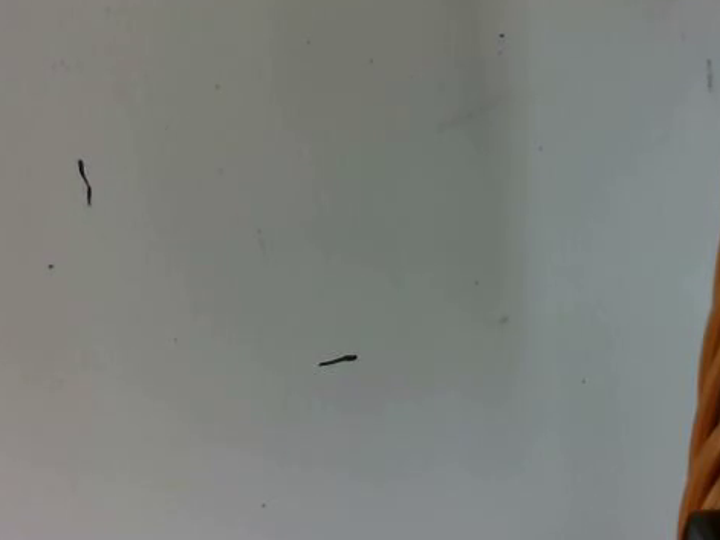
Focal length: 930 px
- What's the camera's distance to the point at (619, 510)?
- 386 mm.
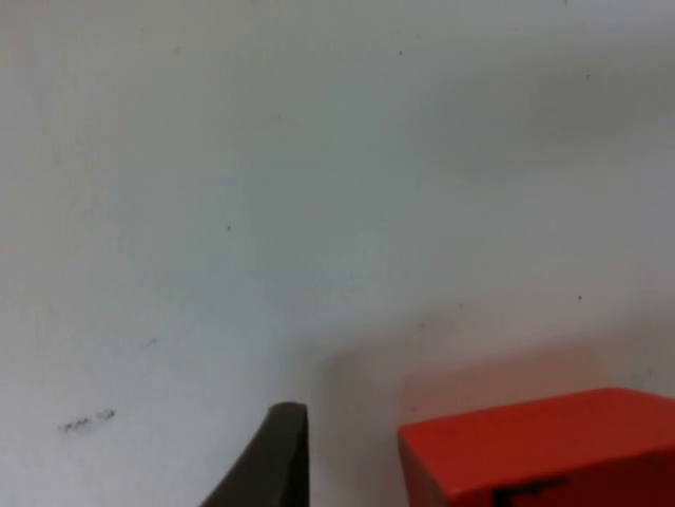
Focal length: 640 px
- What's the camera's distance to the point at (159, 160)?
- 140 mm.
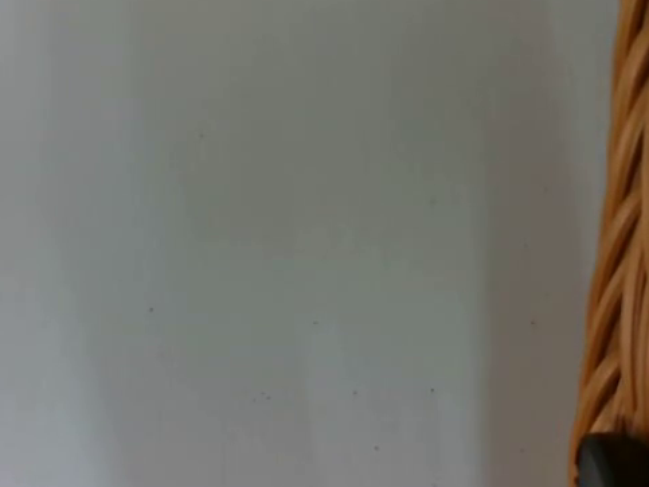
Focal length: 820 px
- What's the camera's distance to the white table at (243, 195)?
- 185 mm.
